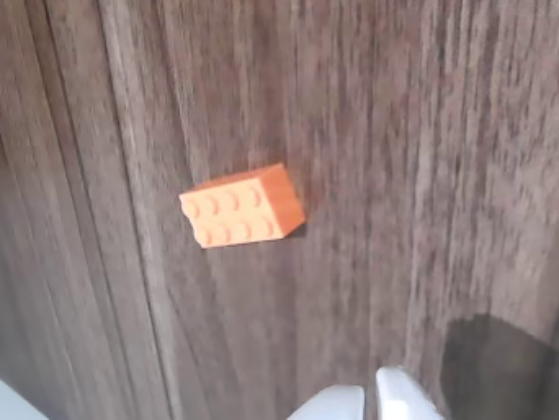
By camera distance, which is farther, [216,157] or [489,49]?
[216,157]

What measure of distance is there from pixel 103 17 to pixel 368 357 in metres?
0.129

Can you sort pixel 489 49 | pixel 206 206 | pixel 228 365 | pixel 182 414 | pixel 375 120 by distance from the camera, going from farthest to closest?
pixel 182 414
pixel 228 365
pixel 206 206
pixel 375 120
pixel 489 49

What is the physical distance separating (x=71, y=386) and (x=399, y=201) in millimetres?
254

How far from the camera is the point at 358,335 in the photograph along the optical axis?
0.159m

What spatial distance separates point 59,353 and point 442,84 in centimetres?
26.9

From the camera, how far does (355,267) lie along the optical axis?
14.9 centimetres

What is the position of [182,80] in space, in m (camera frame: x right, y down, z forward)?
(-0.028, -0.038, 0.164)

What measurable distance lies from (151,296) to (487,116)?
0.156 m

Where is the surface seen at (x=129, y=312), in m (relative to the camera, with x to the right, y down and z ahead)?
(-0.062, 0.043, 0.242)

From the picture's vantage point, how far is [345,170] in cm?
13.9

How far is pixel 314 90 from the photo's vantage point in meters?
0.135

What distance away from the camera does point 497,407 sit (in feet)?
0.452

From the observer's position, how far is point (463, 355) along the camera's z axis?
138 millimetres

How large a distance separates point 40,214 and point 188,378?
0.101m

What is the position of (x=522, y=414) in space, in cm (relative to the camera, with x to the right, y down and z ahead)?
(5.7, 4.8, 13.4)

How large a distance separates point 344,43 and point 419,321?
0.071 meters

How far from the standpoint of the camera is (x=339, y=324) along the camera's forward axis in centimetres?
16.2

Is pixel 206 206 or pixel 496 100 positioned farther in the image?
pixel 206 206

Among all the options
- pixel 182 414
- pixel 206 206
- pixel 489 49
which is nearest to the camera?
pixel 489 49

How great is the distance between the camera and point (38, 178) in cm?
24.7

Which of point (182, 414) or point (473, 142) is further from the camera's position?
point (182, 414)

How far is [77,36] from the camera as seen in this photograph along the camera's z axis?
0.188 m
